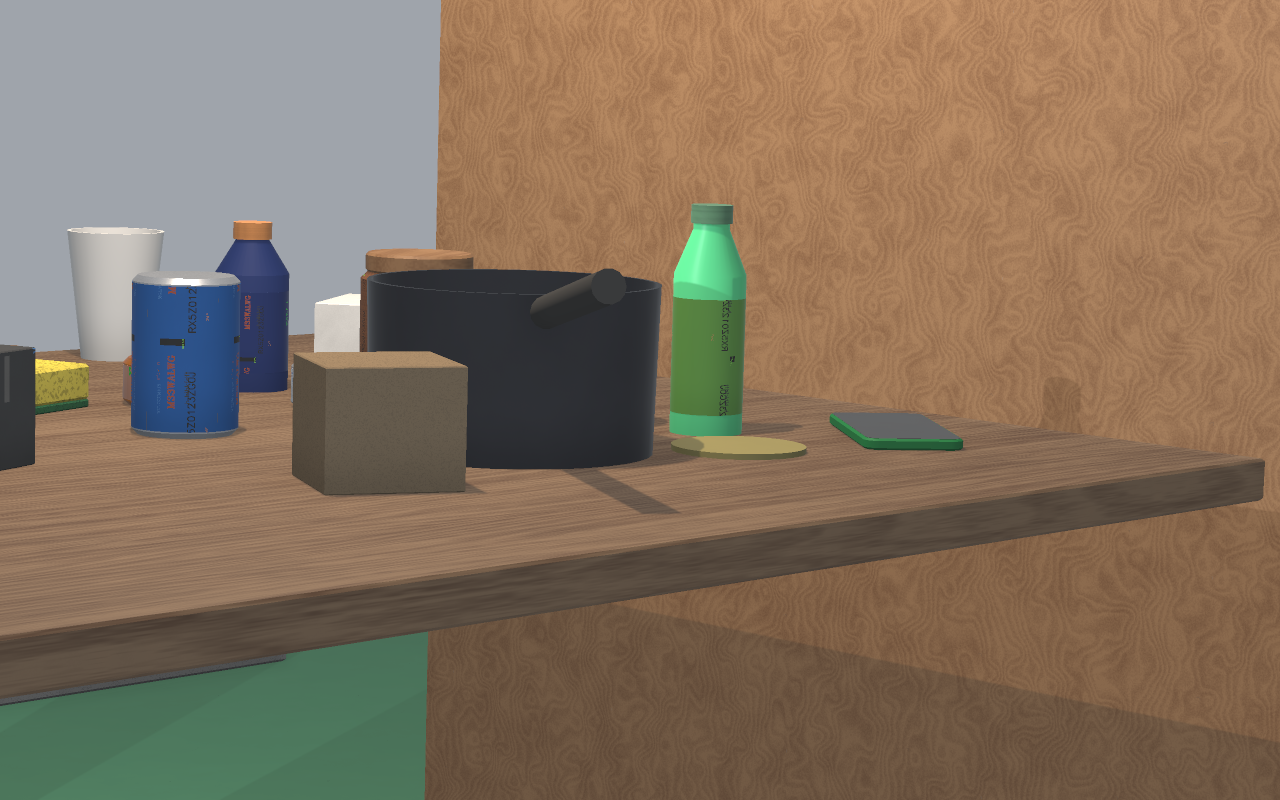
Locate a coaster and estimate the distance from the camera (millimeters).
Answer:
(738,447), 2196 millimeters

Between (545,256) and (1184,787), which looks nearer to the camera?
(1184,787)

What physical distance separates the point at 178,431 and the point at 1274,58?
0.85m

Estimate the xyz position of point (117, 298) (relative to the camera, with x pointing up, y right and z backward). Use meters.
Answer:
(0.084, -0.431, -2.636)

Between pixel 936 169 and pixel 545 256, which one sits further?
pixel 545 256

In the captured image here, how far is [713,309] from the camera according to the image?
226.8cm

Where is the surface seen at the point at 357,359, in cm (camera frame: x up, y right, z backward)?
(2.5, -17.6, -199.3)

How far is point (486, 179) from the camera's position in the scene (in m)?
2.98

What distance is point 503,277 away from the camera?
226.6cm

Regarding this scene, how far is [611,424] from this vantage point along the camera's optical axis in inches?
83.12

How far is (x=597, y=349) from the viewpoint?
6.874 feet

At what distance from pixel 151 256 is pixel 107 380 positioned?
16.9 cm

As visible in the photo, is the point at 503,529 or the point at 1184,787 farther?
the point at 1184,787

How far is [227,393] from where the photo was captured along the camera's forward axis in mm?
2198

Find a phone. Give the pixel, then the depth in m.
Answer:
[895,431], 2.272 m

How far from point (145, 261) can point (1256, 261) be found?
904 millimetres

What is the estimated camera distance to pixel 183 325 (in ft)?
7.13

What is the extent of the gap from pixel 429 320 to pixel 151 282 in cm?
21.6

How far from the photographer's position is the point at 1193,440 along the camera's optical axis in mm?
2446
